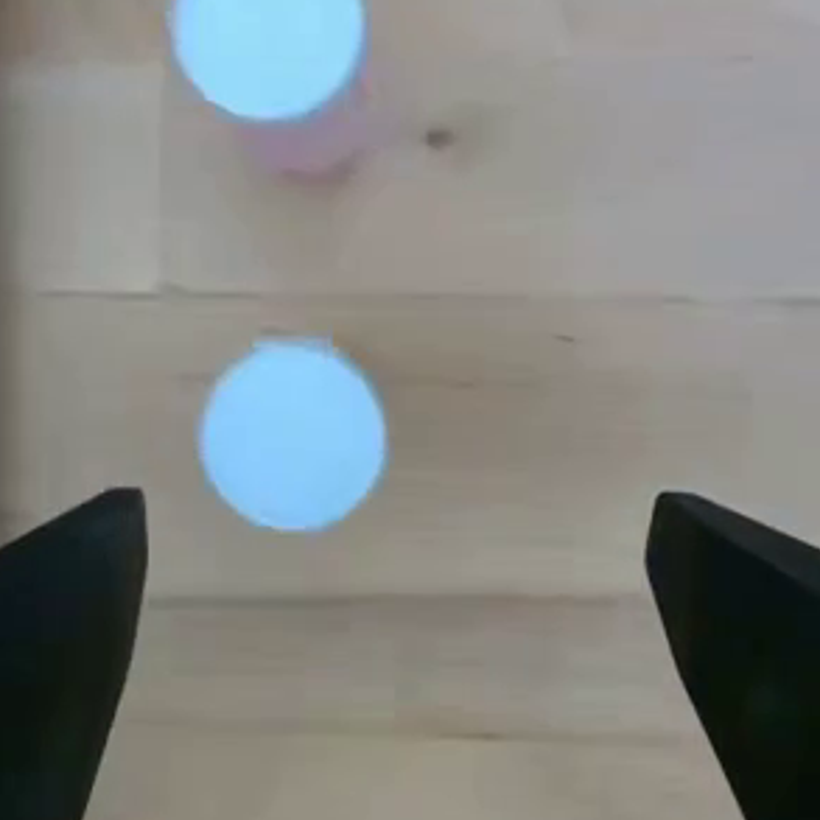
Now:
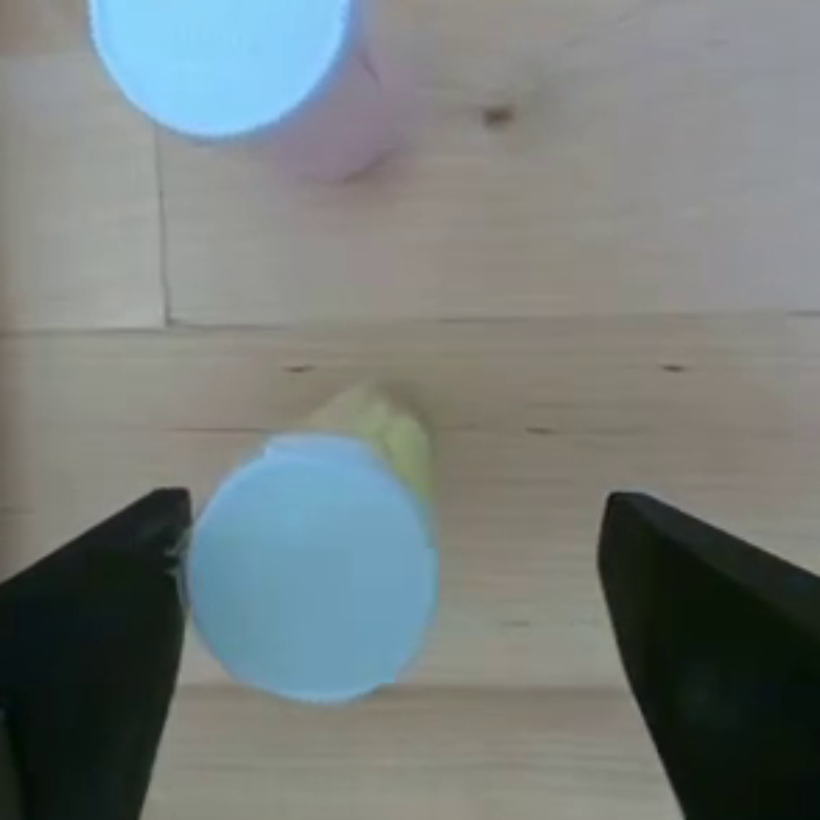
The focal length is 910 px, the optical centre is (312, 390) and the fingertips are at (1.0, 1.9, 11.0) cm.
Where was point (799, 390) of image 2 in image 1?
[658, 357]
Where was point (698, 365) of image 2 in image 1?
[583, 336]
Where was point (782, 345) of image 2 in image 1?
[650, 323]
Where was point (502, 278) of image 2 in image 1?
[438, 263]
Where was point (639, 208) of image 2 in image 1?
[543, 214]
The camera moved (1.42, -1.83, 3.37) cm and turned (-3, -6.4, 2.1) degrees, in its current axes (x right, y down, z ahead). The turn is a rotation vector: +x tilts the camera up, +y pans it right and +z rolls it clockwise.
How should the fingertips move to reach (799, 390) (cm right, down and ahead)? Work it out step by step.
Same point in image 1: (658, 357)
Lens distortion: small
With the camera's turn undone = (658, 357) rotated by (3, 6.4, -2.1) degrees = (779, 291)
Shift in y = 291 - 390 = -99 px
Pixels from centre = 291 - 390 = -99 px
Depth = (focal length * move down - pixels from centre * move ahead) / shift = (910 * (-1.83) - (-99) * 3.37) / (-99) = (-1665.3 - (-333.63)) / (-99) = -1331.67 / (-99) = 13.5 cm
Right of the camera = (x - centre x) * depth / focal length = (799 - 312) * 13.5 / 910 = 7.2 cm
Down from the camera = (y - centre y) * depth / focal length = (390 - 390) * 13.5 / 910 = 0.0 cm
From the fingertips = (right, down, depth) - fingertips = (7.2, 0.0, 13.5) - (1.0, 1.9, 11.0) = (6.2, -1.9, 2.5) cm
Between the fingers? no
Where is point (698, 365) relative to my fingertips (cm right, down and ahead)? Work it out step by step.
Same point in image 1: (583, 336)
Lens distortion: small
With the camera's turn undone = (583, 336) rotated by (3, 6.4, -2.1) degrees = (696, 272)
Shift in y = 272 - 365 = -93 px
Pixels from centre = 272 - 390 = -118 px
Depth = (focal length * move down - pixels from centre * move ahead) / shift = (910 * (-1.83) - (-118) * 3.37) / (-93) = (-1665.3 - (-397.66)) / (-93) = -1267.64 / (-93) = 13.6 cm
Right of the camera = (x - centre x) * depth / focal length = (698 - 312) * 13.6 / 910 = 5.8 cm
Down from the camera = (y - centre y) * depth / focal length = (365 - 390) * 13.6 / 910 = -0.4 cm
From the fingertips = (right, down, depth) - fingertips = (5.8, -0.4, 13.6) - (1.0, 1.9, 11.0) = (4.8, -2.3, 2.6) cm
Between the fingers? no
